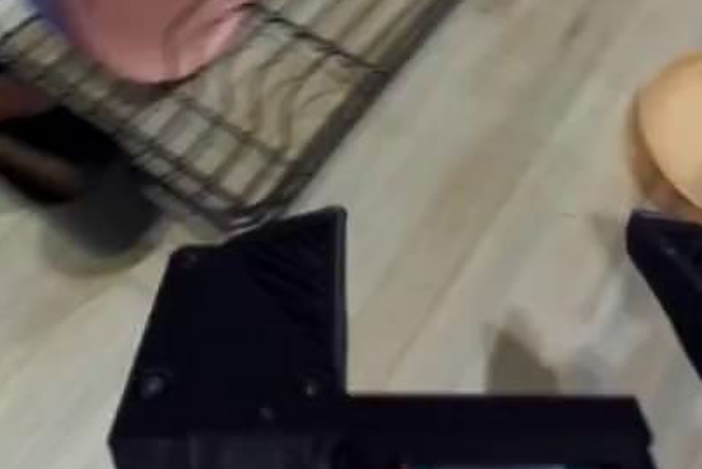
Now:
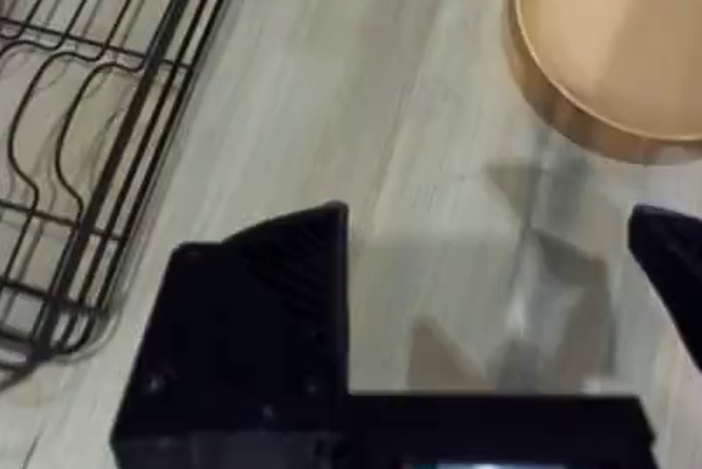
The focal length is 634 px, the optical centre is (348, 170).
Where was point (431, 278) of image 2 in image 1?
[529, 279]
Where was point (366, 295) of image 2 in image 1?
[476, 276]
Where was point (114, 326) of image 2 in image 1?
hidden
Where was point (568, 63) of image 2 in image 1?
[672, 160]
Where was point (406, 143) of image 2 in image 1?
[532, 179]
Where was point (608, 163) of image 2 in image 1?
hidden
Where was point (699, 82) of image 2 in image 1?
out of view
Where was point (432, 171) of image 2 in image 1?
[548, 204]
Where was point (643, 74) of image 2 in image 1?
out of view
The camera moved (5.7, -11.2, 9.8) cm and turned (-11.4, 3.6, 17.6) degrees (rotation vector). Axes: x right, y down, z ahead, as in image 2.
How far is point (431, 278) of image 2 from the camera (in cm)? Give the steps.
Match in image 1: (529, 279)
Lens distortion: small
Without the rotation = (529, 279) rotated by (11.4, -3.6, -17.6) degrees = (491, 101)
Shift in y = 101 - 278 = -177 px
Pixels from centre = 101 - 170 = -69 px
Depth = (focal length × move down - pixels from centre × move ahead) / shift = (634 × (-11.2) - (-69) × 9.8) / (-177) = (-7100.8 - (-676.2)) / (-177) = -6424.6 / (-177) = 36.3 cm
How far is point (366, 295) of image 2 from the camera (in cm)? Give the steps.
Match in image 1: (476, 276)
Lens distortion: small
Without the rotation = (476, 276) rotated by (11.4, -3.6, -17.6) degrees = (441, 114)
Shift in y = 114 - 295 = -181 px
Pixels from centre = 114 - 170 = -56 px
Depth = (focal length × move down - pixels from centre × move ahead) / shift = (634 × (-11.2) - (-56) × 9.8) / (-181) = (-7100.8 - (-548.8)) / (-181) = -6552 / (-181) = 36.2 cm
